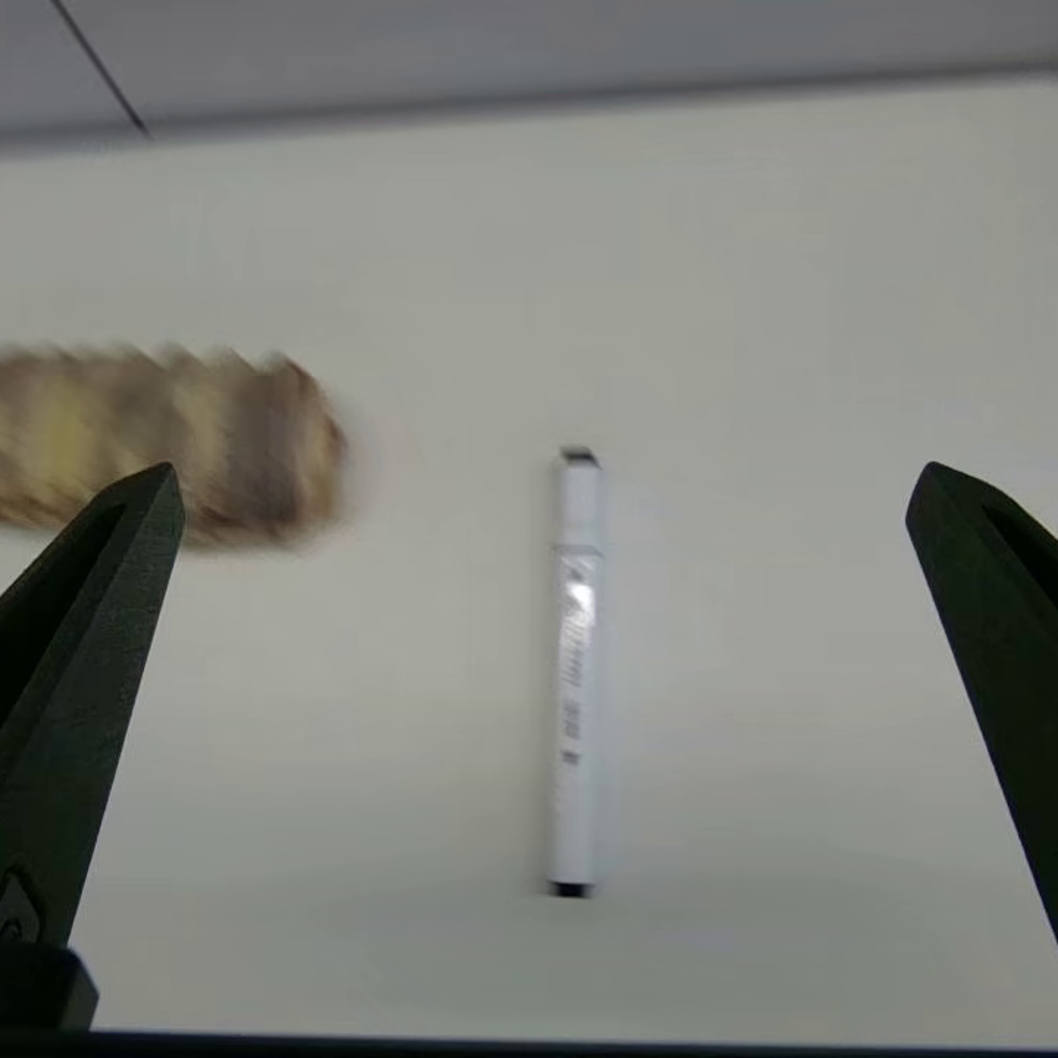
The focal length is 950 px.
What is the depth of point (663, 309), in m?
0.417
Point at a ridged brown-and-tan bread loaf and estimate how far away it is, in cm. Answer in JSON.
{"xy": [58, 420], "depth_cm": 34.5}
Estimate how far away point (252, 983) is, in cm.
36.7
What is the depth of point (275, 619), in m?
0.401
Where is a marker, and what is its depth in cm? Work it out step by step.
Position in the image: (579, 475)
Opposite edges: (572, 897), (580, 449)
Apparent size = sqrt((580 - 572)^2 + (897 - 449)^2) = 448 px
Real size: about 17.9 cm
Distance from the camera = focal length * real size / apparent size = 950 * 17.9 / 448 = 38.0 cm
